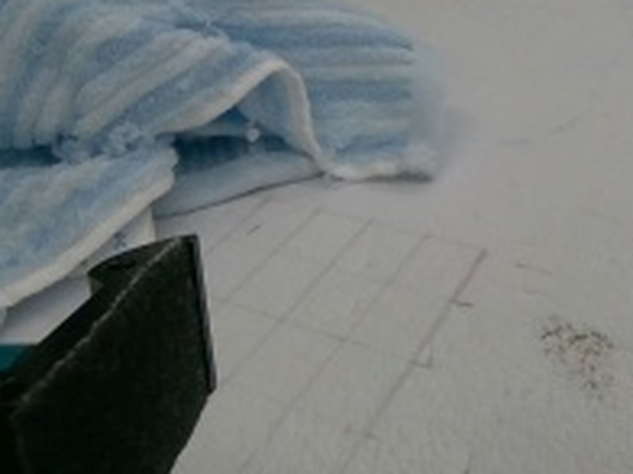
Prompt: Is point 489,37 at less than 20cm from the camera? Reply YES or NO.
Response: NO

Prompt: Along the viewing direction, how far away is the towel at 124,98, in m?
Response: Roughly 0.221m.

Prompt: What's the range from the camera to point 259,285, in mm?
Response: Somewhere near 204mm.

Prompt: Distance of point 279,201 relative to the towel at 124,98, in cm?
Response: It comes to 5.6cm.

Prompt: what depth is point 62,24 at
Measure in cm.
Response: I'd say 22.1cm.

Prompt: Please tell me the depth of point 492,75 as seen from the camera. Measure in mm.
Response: It's roughly 298mm from the lens.

